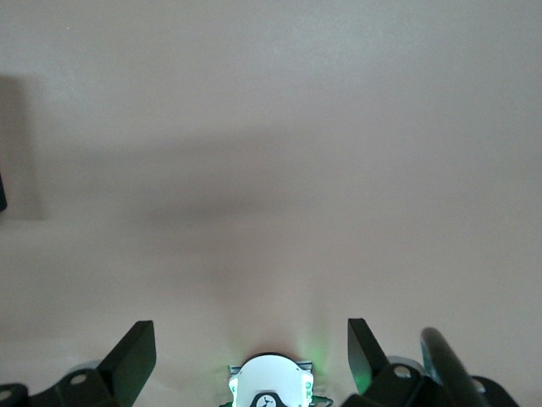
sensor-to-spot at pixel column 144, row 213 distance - 60.8 cm
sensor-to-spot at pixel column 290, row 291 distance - 65.6 cm
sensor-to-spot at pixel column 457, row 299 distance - 65.3 cm
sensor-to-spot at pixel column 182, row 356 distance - 72.1 cm
